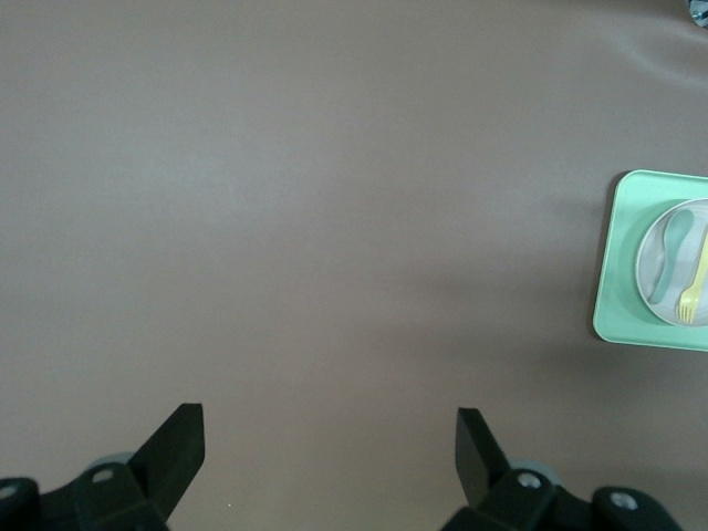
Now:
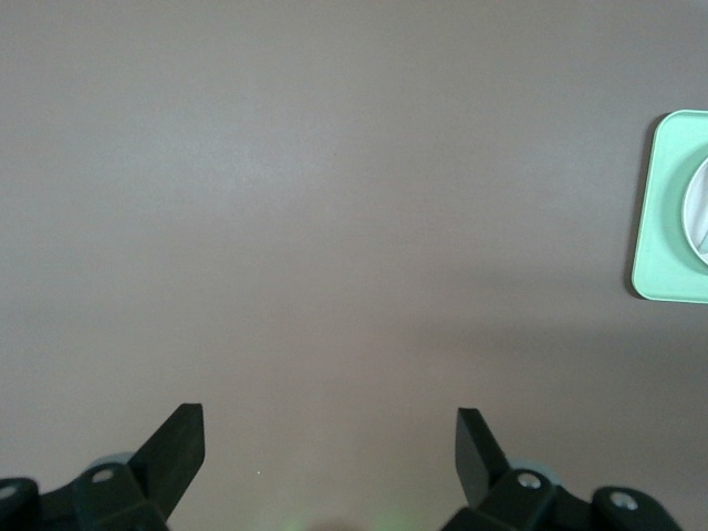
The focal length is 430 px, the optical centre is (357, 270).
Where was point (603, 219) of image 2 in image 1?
[568, 266]
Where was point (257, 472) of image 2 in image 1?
[225, 502]
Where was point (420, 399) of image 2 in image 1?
[391, 432]
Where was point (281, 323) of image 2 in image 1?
[257, 353]
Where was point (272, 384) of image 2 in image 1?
[245, 413]
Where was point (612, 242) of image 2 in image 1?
[575, 287]
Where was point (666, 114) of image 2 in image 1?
[626, 172]
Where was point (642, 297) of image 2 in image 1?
[601, 338]
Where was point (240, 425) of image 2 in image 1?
[210, 454]
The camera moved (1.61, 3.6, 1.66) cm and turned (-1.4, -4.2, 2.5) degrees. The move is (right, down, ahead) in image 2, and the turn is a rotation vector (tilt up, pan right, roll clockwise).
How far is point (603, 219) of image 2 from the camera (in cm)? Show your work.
In image 1: (568, 266)
Lens distortion: small
Corrected for the turn = (568, 266) rotated by (1.4, 4.2, -2.5) degrees = (608, 245)
Disparity in y = 245 - 219 = 26 px
Pixels from centre = 245 - 270 = -25 px
Depth = (focal length * move down - pixels from centre * move ahead) / disparity = (430 * 3.6 - (-25) * 1.66) / 26 = (1548 - (-41.5)) / 26 = 1589.5 / 26 = 61.1 cm
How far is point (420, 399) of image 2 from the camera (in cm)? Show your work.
In image 1: (391, 432)
Lens distortion: small
Corrected for the turn = (391, 432) rotated by (1.4, 4.2, -2.5) degrees = (429, 419)
Disparity in y = 419 - 399 = 20 px
Pixels from centre = 419 - 270 = 149 px
Depth = (focal length * move down - pixels from centre * move ahead) / disparity = (430 * 3.6 - 149 * 1.66) / 20 = (1548 - 247.34) / 20 = 1300.66 / 20 = 65.0 cm
